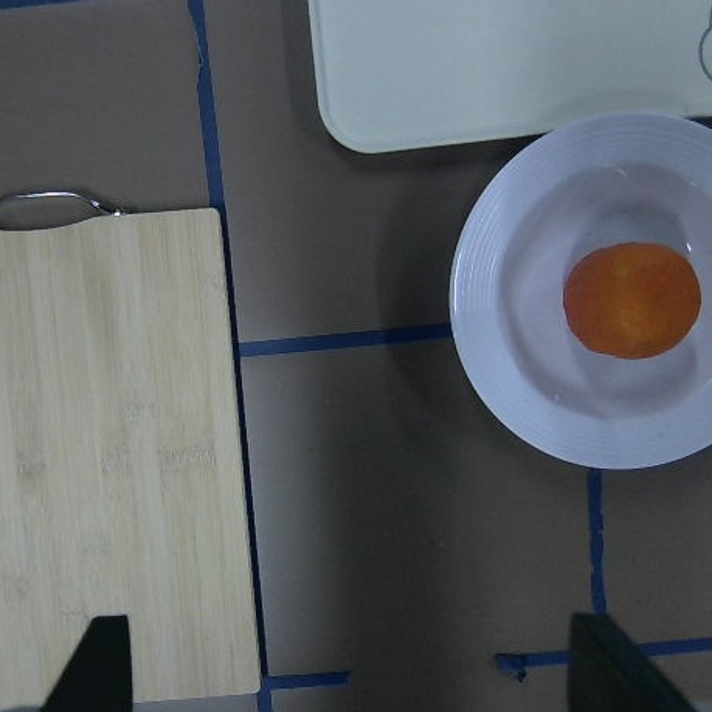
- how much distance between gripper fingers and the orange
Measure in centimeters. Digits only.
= 32.7
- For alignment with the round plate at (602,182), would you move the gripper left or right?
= right
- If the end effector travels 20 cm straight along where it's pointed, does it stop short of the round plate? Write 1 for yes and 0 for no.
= 1
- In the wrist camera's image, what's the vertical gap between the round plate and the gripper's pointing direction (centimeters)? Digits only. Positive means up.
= 14.5
